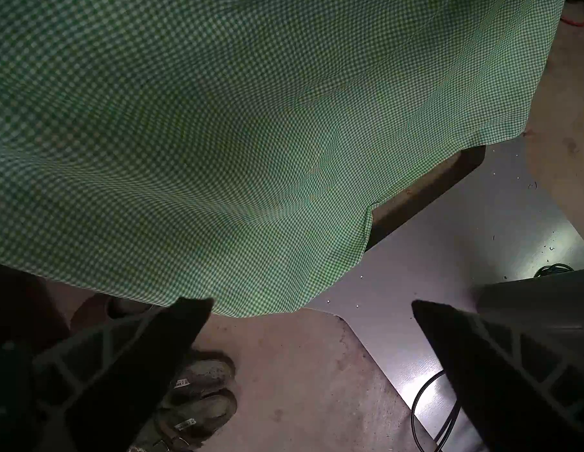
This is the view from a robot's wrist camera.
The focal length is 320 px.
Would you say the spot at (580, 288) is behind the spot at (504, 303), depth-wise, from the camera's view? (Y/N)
N.
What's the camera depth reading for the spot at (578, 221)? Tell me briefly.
Around 0.703 meters.
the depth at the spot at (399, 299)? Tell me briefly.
Somewhere near 0.606 meters.
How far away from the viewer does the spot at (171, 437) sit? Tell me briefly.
Estimated at 0.594 meters.
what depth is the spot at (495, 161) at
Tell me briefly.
0.660 meters or so.
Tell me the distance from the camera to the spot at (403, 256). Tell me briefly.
Estimated at 0.626 meters.
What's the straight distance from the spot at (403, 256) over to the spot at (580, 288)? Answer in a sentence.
I'd say 0.321 meters.
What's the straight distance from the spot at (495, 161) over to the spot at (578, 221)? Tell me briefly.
Best guess: 0.325 meters.
